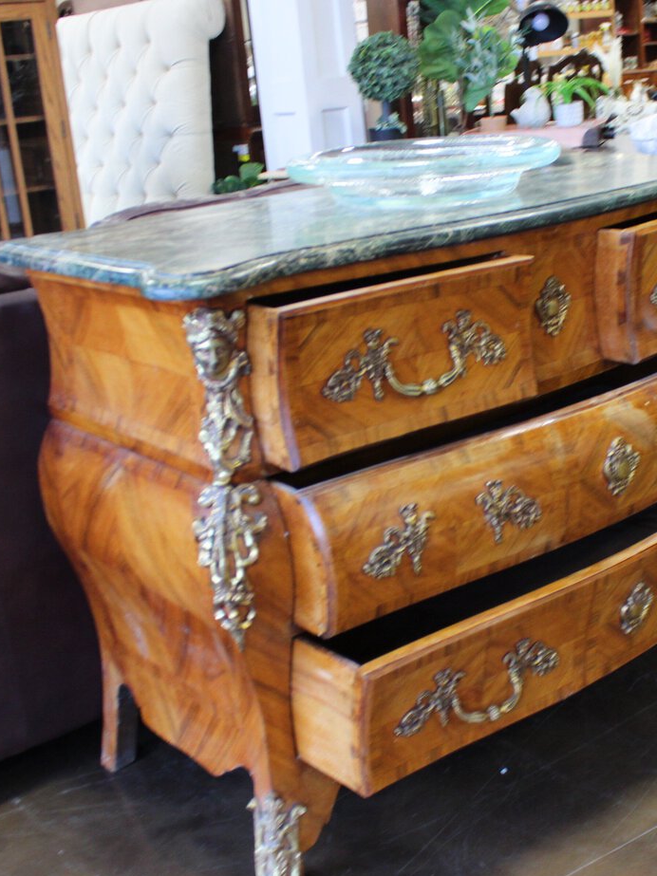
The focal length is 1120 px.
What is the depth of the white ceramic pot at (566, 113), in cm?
396.1
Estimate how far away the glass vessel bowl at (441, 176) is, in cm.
157.7
